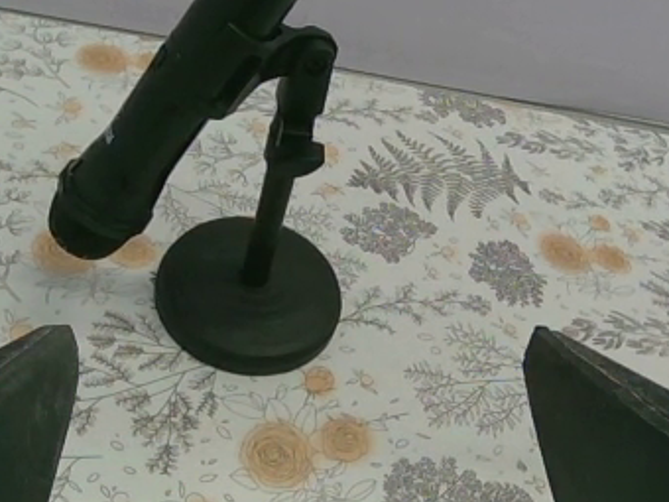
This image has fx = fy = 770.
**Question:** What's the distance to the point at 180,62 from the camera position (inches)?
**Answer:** 13.0 inches

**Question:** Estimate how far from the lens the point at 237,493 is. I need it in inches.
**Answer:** 15.5 inches

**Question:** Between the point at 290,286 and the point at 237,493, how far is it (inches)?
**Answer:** 5.1 inches

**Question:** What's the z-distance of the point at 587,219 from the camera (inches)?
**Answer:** 24.5 inches

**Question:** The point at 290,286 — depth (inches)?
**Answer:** 18.6 inches

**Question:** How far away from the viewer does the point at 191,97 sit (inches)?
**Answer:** 13.3 inches

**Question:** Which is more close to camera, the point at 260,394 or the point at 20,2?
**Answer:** the point at 260,394

